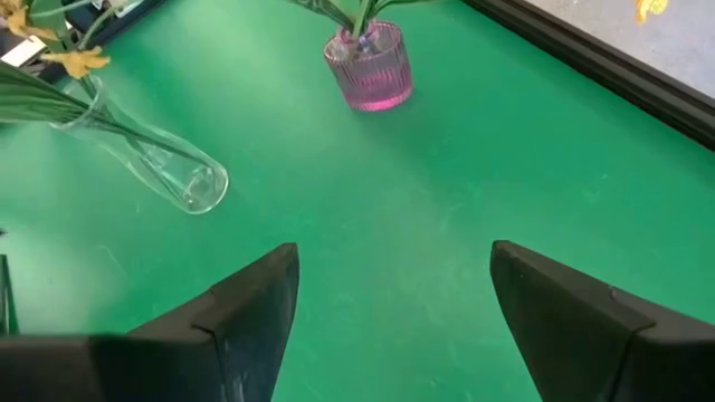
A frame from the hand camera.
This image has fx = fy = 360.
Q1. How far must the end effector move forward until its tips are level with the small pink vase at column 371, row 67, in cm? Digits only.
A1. 22.7

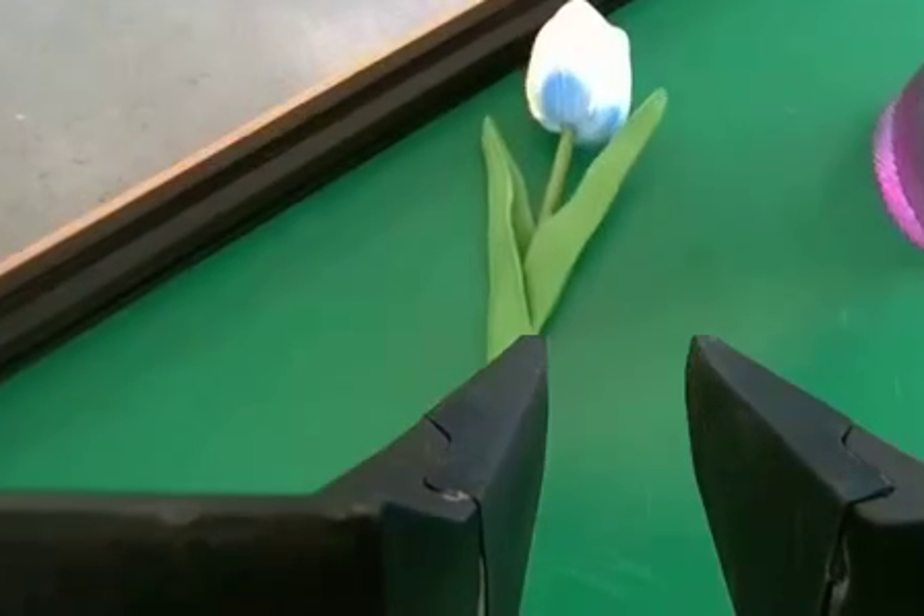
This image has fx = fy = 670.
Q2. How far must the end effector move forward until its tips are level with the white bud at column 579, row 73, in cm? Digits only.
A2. 12.5

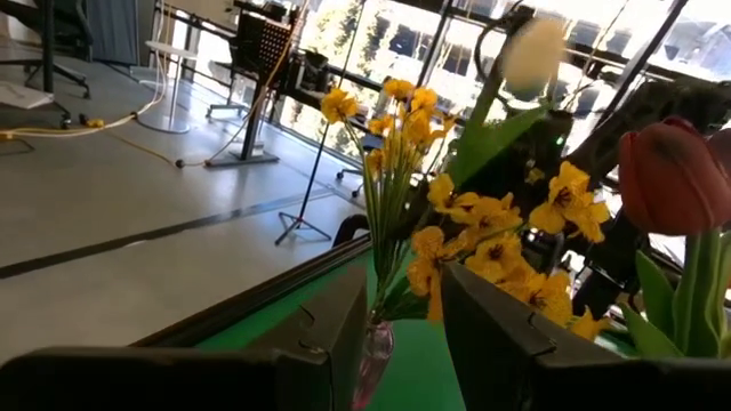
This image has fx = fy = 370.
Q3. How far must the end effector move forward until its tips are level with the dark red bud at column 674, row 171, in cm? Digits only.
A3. 4.3

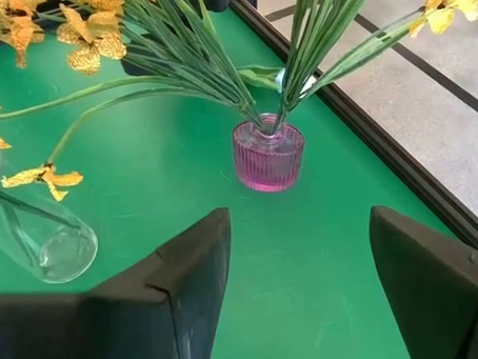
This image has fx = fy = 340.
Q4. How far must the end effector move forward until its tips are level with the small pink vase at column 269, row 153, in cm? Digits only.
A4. 20.8

